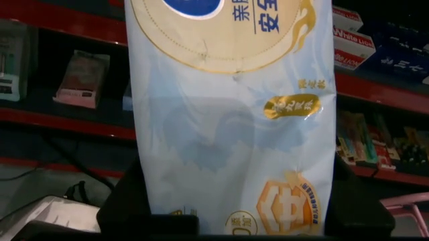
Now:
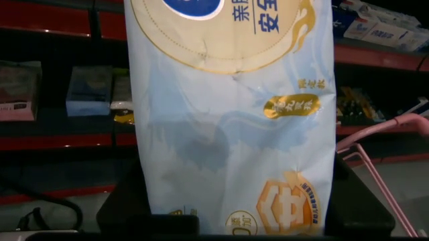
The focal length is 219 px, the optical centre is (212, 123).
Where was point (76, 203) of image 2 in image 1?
[112, 183]
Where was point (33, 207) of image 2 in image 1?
[80, 180]
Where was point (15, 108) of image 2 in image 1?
[82, 95]
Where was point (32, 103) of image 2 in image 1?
[96, 93]
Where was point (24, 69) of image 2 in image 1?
[96, 61]
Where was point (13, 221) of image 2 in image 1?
[63, 188]
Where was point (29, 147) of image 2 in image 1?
[87, 131]
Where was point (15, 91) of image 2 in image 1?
[85, 80]
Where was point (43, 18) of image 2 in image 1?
[122, 34]
